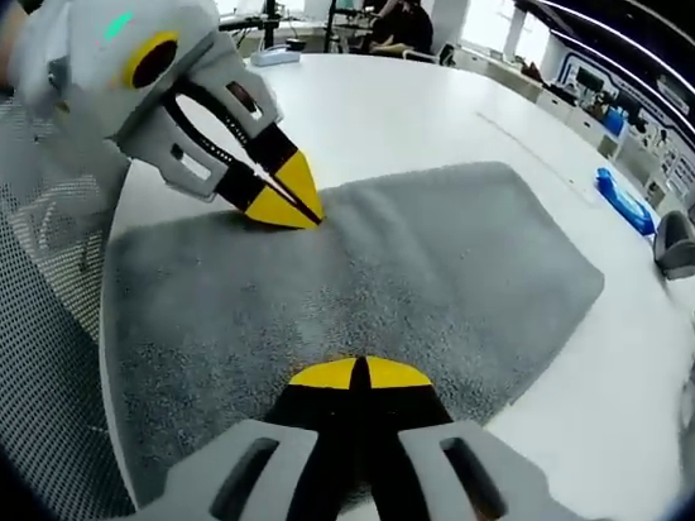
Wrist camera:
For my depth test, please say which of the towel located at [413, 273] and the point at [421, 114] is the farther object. The point at [421, 114]
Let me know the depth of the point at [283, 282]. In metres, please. 0.150m
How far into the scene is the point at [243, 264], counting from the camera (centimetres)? 15.3cm
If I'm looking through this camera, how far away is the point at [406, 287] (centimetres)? 15.7cm
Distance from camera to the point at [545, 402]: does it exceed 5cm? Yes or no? Yes
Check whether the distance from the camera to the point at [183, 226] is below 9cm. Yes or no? No
